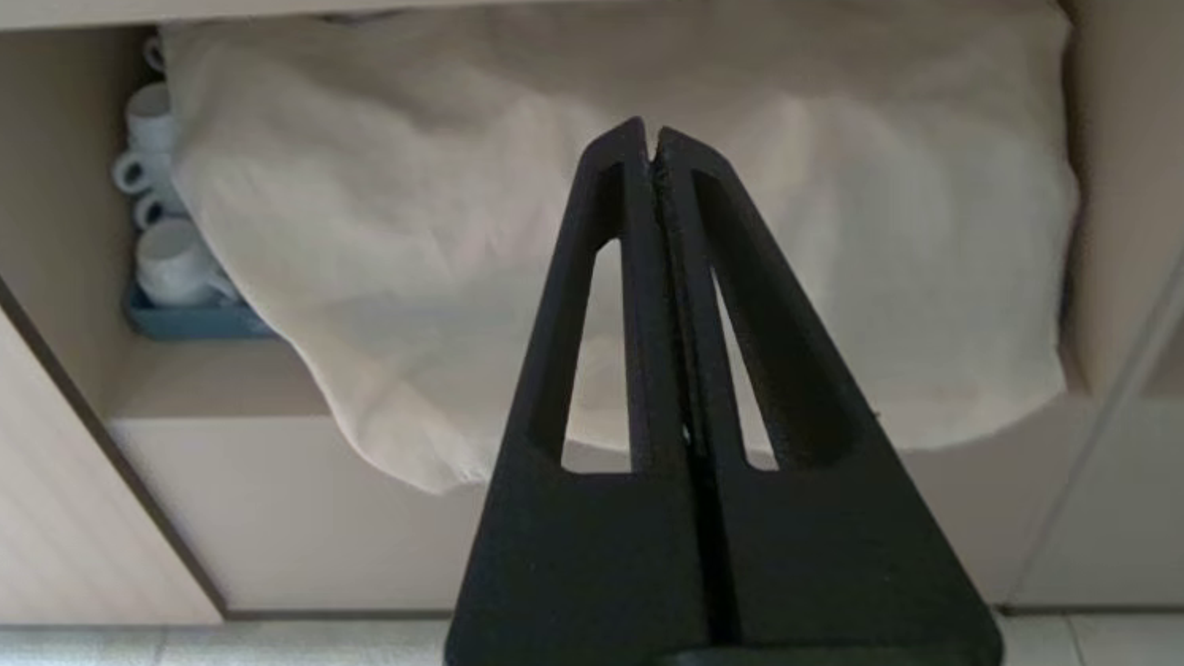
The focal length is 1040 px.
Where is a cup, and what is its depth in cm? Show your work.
Location: (184, 281)
Edge pixels: (150, 230), (199, 304)
Apparent span = sqrt((199 - 150)^2 + (304 - 230)^2) = 89 px
Physical span: about 7.5 cm
Distance = focal length * physical span / apparent span = 1040 * 7.5 / 89 = 87.6 cm
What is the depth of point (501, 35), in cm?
80.4
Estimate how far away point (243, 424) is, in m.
0.85
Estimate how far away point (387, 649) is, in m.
1.07
